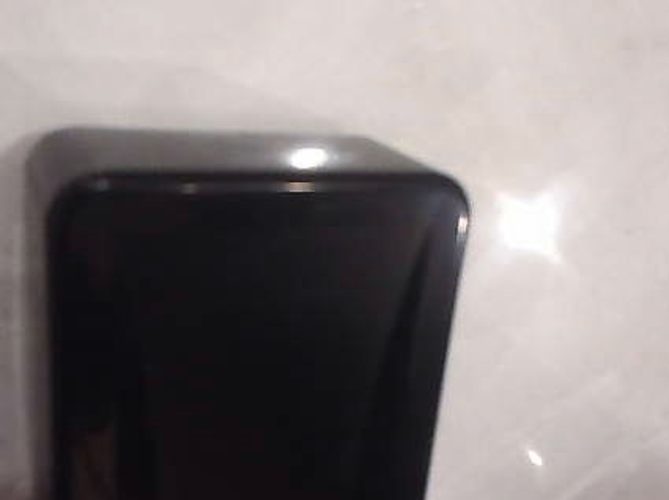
| the black eraser seen at (254, 392) ↔ the whiteboard seen at (603, 76) distance (meters) | 0.08 |
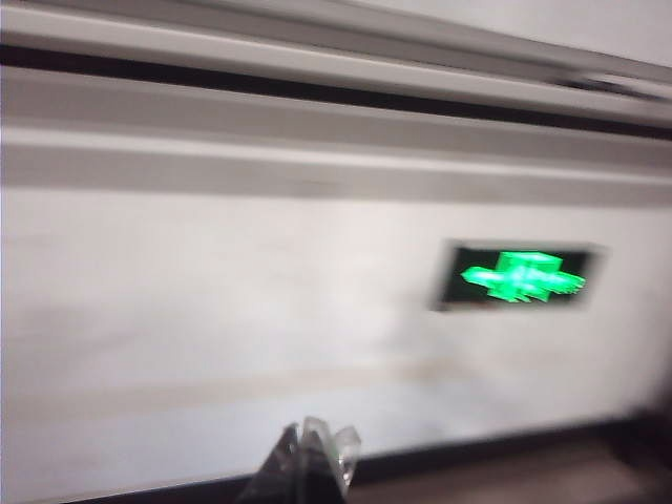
| the wall seen at (210, 314) ↔ the spot at (366, 390) distance (meters) | 0.39 |
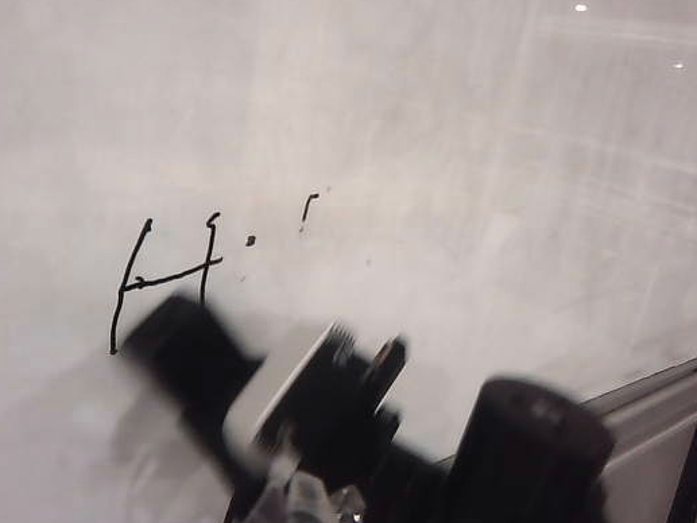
| the spot at (111, 212) ↔ the handwriting seen at (165, 281) distance (meters) | 0.05 |
